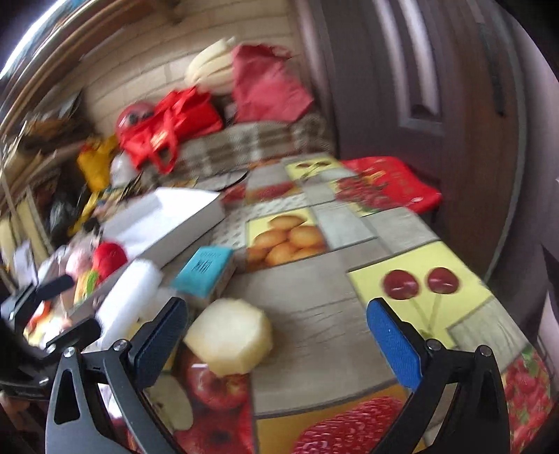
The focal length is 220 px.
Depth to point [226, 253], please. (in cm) About 23.3 cm.
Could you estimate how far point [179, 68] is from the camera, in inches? About 29.7 in.
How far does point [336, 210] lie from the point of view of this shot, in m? About 0.312 m.
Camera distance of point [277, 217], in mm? About 334 mm.
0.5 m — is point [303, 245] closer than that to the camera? Yes.
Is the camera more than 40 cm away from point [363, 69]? Yes.
